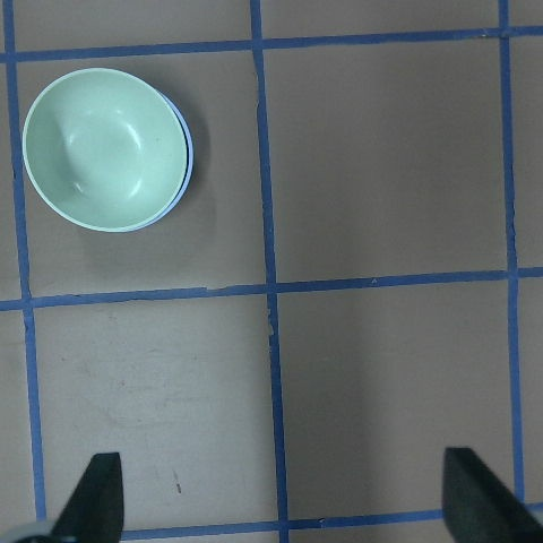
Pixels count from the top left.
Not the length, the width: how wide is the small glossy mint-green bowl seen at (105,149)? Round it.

0.14 meters.

